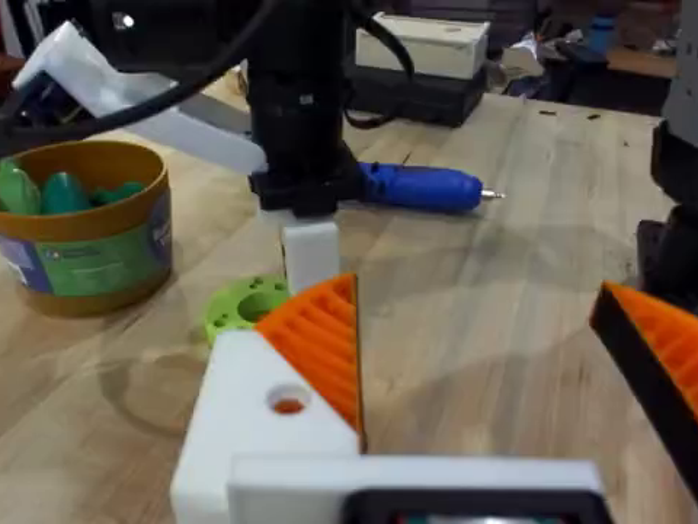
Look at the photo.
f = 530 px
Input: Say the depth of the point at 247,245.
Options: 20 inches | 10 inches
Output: 20 inches
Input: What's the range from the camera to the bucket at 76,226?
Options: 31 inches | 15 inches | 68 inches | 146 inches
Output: 15 inches
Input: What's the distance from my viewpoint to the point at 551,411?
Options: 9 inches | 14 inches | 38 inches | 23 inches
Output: 14 inches
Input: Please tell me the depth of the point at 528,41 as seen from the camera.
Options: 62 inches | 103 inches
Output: 62 inches
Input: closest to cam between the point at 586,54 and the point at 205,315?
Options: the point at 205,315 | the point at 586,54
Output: the point at 205,315
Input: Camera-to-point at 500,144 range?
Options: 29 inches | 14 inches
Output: 29 inches
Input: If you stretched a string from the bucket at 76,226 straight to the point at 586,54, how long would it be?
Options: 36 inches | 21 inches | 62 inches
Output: 62 inches
